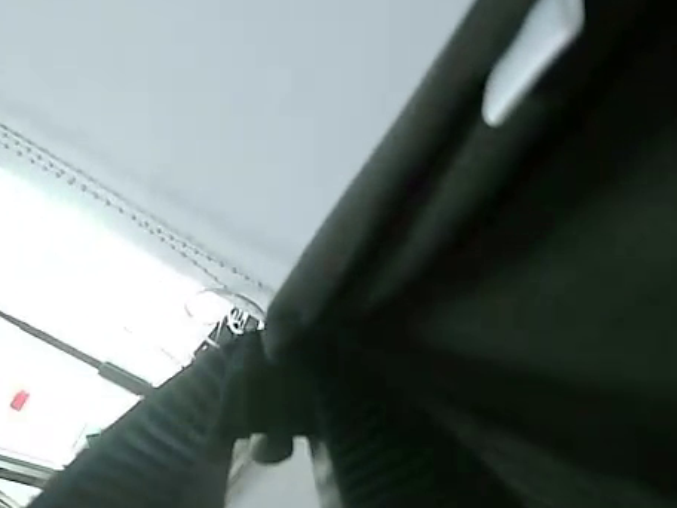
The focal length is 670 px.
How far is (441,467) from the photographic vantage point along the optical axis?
97mm

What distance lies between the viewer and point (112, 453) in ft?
0.316

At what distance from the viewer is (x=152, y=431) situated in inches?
4.03

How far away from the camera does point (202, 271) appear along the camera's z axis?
56.5 centimetres

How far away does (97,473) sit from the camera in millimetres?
92

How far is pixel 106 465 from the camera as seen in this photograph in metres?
0.094
